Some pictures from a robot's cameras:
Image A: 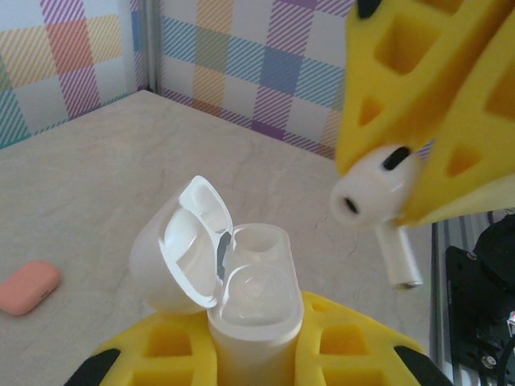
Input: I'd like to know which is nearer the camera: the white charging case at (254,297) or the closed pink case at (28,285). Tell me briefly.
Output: Looks like the white charging case.
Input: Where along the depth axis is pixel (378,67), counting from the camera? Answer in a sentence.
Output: The camera is 6.7 centimetres from pixel (378,67).
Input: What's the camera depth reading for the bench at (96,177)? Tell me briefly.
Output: 51.2 centimetres.
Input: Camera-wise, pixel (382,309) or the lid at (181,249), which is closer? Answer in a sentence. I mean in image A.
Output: That would be the lid at (181,249).
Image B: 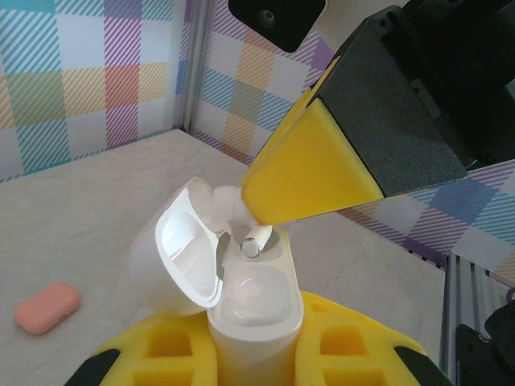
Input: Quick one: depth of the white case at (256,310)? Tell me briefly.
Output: 6.8 centimetres, roughly.
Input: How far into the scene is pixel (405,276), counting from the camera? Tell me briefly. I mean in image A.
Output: 6.7 centimetres, roughly.
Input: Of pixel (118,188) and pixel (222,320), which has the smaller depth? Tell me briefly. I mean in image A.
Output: Pixel (222,320), by the look of it.
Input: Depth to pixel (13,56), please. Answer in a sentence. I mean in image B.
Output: It's roughly 47.5 centimetres from the lens.
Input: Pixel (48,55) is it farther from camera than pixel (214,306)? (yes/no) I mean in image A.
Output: yes
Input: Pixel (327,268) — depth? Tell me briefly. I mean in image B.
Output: Estimated at 54.1 centimetres.
